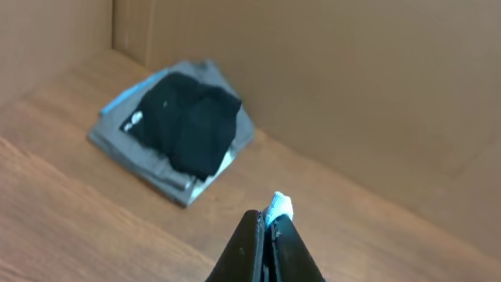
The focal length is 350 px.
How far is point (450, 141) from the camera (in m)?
0.755
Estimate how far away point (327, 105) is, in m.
0.806
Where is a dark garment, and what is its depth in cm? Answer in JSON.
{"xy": [180, 122], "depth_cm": 70.3}
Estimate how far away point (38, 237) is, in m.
0.552
